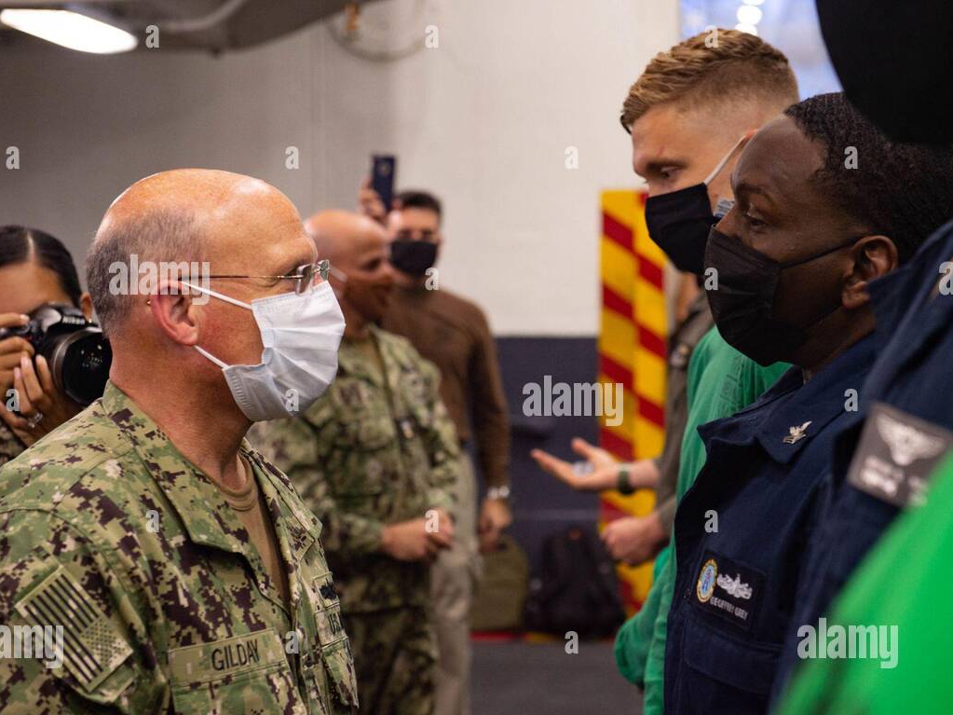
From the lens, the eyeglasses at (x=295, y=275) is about 1.66 m away.
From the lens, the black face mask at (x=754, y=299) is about 1.60 m away.
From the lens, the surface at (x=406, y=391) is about 2.62 m away.
